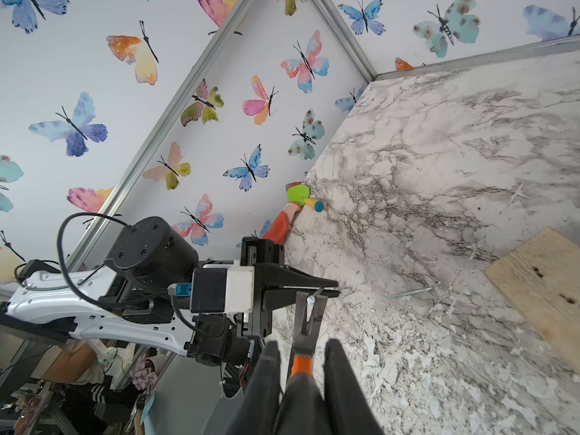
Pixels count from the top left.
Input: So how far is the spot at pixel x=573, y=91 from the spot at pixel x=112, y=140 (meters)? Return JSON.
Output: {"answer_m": 0.89}
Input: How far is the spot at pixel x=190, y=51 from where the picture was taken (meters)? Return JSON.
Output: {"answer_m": 0.61}
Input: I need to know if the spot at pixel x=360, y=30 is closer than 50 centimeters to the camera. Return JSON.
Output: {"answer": false}
